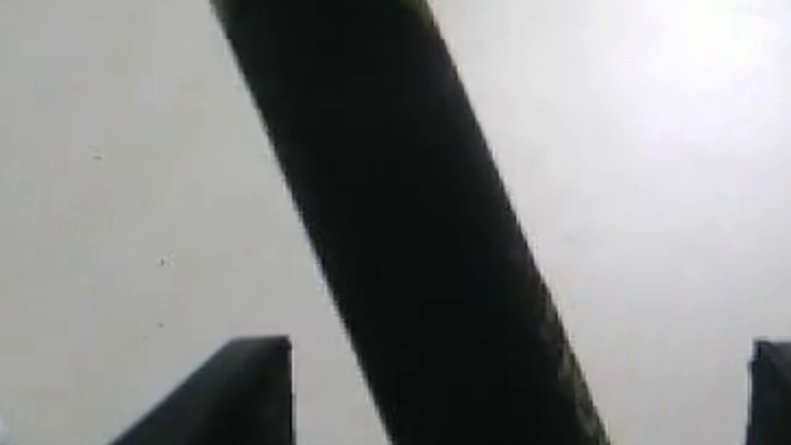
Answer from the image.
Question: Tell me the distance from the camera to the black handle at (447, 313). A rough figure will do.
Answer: 9 cm.

